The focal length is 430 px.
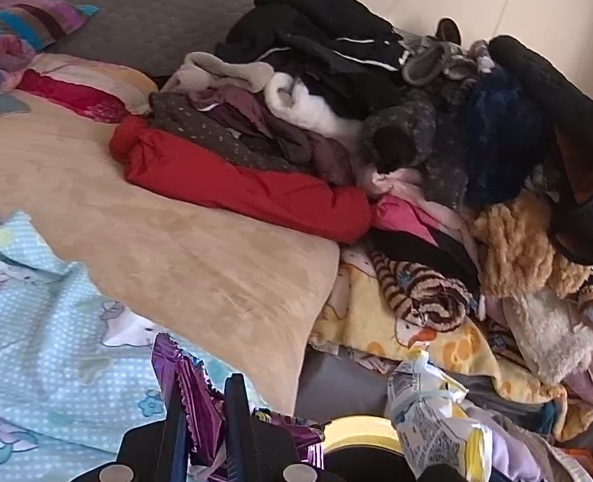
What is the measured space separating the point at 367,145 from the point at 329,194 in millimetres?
140

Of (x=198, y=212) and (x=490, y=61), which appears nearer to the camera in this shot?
(x=198, y=212)

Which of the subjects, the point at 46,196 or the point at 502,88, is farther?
the point at 502,88

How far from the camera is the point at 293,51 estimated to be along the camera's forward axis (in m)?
0.98

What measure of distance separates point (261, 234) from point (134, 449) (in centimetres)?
67.8

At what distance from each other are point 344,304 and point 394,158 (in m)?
0.32

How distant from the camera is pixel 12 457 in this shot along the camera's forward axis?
20.8 centimetres

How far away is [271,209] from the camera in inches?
31.82

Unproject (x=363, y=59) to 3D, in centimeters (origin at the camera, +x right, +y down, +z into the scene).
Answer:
(17.4, -42.6, 94.0)

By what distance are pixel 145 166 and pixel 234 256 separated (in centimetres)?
25.6

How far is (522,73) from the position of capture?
820mm

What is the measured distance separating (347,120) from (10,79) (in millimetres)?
901

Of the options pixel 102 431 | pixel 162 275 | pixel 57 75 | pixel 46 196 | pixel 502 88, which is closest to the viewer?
pixel 102 431

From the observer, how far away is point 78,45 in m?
1.33

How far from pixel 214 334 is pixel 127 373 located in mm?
141

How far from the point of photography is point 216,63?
89.8cm

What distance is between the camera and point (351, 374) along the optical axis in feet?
2.83

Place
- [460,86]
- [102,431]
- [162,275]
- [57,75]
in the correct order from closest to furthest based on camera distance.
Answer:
[102,431]
[162,275]
[460,86]
[57,75]

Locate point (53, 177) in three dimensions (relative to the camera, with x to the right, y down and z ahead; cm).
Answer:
(-39.9, -11.7, 62.6)

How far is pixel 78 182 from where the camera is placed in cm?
65.0

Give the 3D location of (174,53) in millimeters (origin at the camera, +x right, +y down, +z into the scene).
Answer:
(-389, -663, 1342)

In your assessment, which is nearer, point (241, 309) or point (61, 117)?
point (241, 309)

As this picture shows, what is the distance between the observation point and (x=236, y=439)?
89 mm
